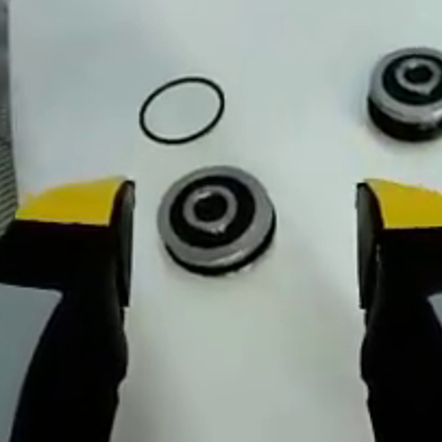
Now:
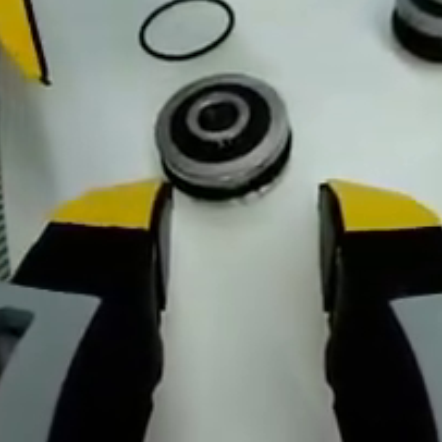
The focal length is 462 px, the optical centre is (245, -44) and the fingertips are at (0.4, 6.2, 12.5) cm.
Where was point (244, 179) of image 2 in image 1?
[236, 258]
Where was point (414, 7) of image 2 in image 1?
[387, 95]
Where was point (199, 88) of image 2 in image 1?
[193, 179]
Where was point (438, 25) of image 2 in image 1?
[409, 112]
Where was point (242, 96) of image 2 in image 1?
[230, 189]
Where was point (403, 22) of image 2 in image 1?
[377, 108]
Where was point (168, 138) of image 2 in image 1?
[168, 225]
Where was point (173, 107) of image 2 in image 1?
[171, 198]
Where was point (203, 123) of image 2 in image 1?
[198, 213]
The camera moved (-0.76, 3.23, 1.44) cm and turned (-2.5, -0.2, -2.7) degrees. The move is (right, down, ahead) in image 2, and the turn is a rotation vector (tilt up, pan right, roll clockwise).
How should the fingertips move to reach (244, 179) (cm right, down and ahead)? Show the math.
Match in image 1: (236, 258)
Lens distortion: too large to triangulate
Estimated depth: about 12.0 cm
Right of the camera: about 0.0 cm
Down from the camera: about 6.3 cm
From the fingertips = (right, down, depth) - fingertips = (0.0, 6.3, 12.0) - (0.4, 6.2, 12.5) = (-0.4, 0.1, -0.5) cm
Would the fingertips close on that exact spot? yes
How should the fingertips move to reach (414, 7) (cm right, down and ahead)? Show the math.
Match in image 1: (387, 95)
Lens distortion: too large to triangulate
Estimated depth: about 16.5 cm
Right of the camera: about 6.4 cm
Down from the camera: about 1.9 cm
From the fingertips = (right, down, depth) - fingertips = (6.4, 1.9, 16.5) - (0.4, 6.2, 12.5) = (6.0, -4.3, 4.0) cm
Would the fingertips close on that exact spot? no
